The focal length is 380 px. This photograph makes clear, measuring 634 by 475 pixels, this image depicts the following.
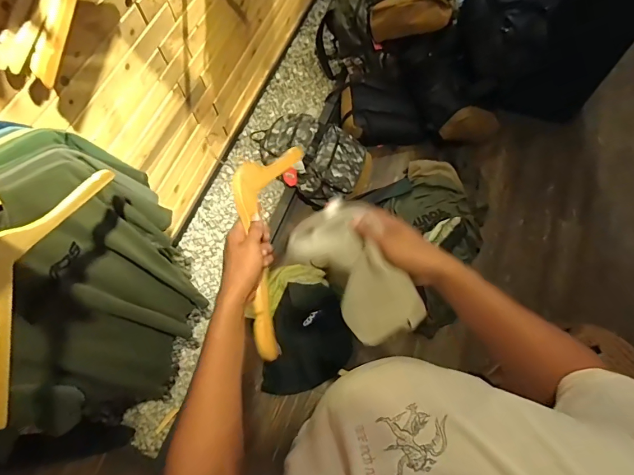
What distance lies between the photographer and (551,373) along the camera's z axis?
44.0 centimetres

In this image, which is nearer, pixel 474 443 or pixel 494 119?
pixel 474 443

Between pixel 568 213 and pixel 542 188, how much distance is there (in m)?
0.15

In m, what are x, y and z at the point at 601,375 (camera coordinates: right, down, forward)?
(0.302, 0.147, 0.399)

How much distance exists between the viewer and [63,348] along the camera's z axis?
30.88 inches

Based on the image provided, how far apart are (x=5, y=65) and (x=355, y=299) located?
811 millimetres

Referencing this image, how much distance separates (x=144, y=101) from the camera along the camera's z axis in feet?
3.90

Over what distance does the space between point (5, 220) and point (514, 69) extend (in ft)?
5.55

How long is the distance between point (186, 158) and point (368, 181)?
31.43 inches

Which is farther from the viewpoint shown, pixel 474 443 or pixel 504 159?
pixel 504 159

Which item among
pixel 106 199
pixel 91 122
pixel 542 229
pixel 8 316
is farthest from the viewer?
pixel 542 229

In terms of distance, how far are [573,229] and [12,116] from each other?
198.9cm

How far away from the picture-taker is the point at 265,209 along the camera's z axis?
165.9cm

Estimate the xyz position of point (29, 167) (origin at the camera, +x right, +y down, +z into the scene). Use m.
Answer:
(-0.489, -0.120, 0.655)

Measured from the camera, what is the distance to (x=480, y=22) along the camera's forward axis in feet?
4.78

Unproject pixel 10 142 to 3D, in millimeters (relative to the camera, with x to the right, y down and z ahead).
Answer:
(-533, -166, 670)

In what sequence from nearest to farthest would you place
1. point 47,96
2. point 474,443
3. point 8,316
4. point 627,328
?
point 474,443 → point 8,316 → point 47,96 → point 627,328

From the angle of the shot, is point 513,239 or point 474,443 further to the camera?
point 513,239

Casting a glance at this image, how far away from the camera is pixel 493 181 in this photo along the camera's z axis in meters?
1.73

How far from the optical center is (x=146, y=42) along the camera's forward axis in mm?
1115

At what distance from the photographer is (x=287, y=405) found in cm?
146.7

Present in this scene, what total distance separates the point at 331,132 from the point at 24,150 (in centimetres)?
108.9

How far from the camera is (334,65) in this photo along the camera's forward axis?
1946 mm
